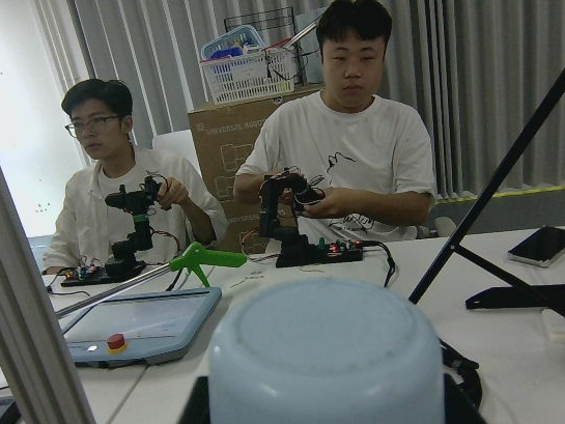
Input: Which object has the greater depth, the point at (554, 230) or the point at (233, 354)?
Output: point at (554, 230)
Input: What depth would a depth sensor at the camera report for the point at (447, 92) in centimetres?
Output: 310.2
Input: What's the range from the camera to the point at (449, 319) in centimetres?
Output: 79.9
Input: depth from camera for the point at (407, 287)
I need it in centimetres.
Output: 92.0
